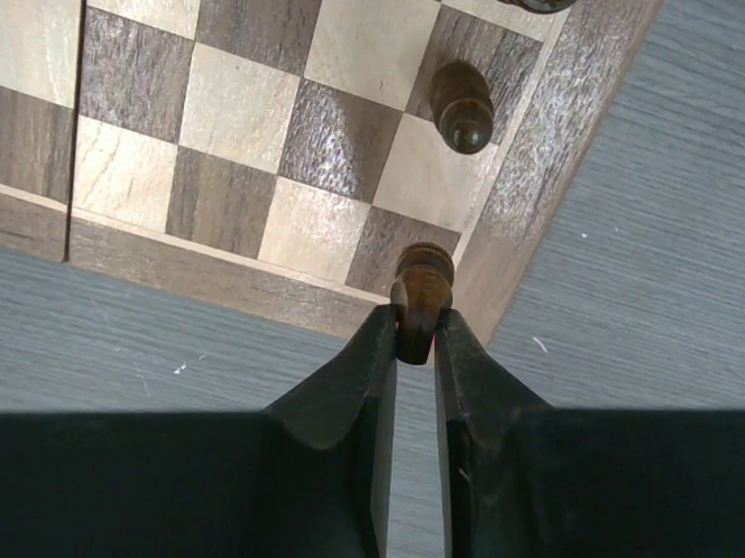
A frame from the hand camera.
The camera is 18.7 cm above the table.
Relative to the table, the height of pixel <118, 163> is 2.6 cm.
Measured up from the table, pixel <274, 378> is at 0.0 cm.
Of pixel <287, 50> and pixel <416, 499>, pixel <287, 50> is higher.
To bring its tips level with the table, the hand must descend 6.3 cm.
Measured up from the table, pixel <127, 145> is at 2.6 cm.
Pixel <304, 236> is 2.5 cm above the table.
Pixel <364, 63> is 2.5 cm above the table.
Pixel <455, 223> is 2.5 cm above the table.
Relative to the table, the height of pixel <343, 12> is 2.6 cm.
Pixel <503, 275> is 2.4 cm above the table.
